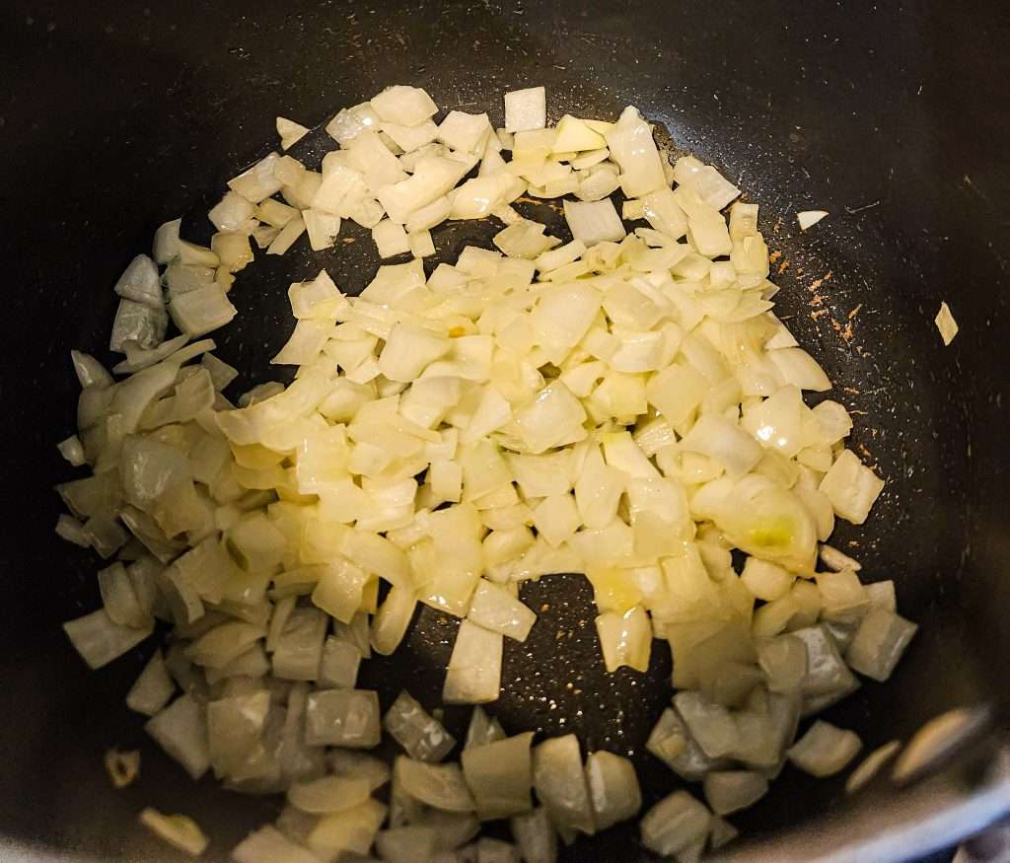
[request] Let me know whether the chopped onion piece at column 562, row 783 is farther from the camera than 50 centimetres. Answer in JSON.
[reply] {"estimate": false}
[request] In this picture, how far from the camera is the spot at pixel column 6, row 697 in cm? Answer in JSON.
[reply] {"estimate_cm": 22.5}
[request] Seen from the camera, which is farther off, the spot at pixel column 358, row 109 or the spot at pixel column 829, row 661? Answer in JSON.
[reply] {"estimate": "spot at pixel column 358, row 109"}
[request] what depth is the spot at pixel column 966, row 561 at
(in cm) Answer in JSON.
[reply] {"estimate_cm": 24.7}
